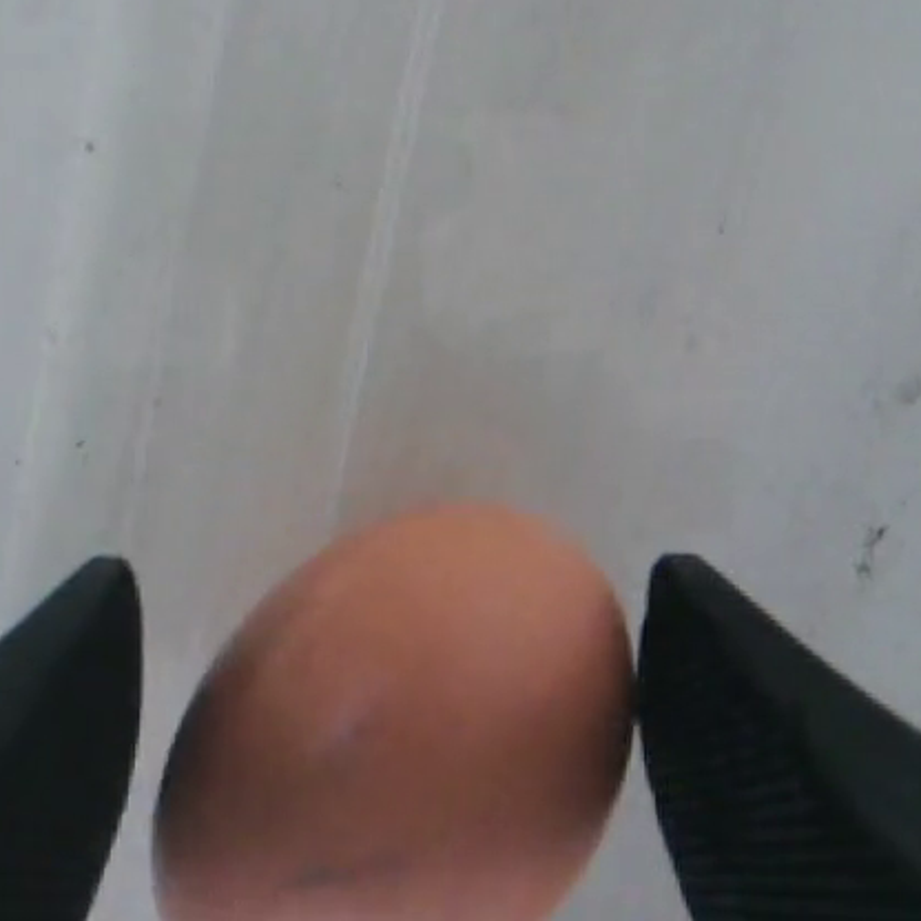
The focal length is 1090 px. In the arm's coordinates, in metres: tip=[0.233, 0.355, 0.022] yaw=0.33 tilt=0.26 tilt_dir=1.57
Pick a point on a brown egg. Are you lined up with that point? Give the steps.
Brown egg: pixel (401, 744)
Spot straight below the gripper: (396, 631)
Offset right in the picture ≈ -0.002 m
Offset up in the picture ≈ -0.002 m
Picture right, in the arm's axes = (cos(yaw), sin(yaw)) = (cos(0.33), sin(0.33)) = (0.946, 0.324)
Picture up, in the arm's axes = (-sin(yaw), cos(yaw)) = (-0.324, 0.946)
Move = offset right × picture right + offset up × picture up = -0.002 × (0.946, 0.324) + (-0.002) × (-0.324, 0.946) = (-0.001, -0.003) m
Goal = tip + move = (0.233, 0.355) + (-0.001, -0.003) = (0.232, 0.352) m
Length of the move = √((-0.001)² + (-0.003)²) = 0.003 m
Lined up (within 0.02 m)? 0.003 < 0.02, so yes
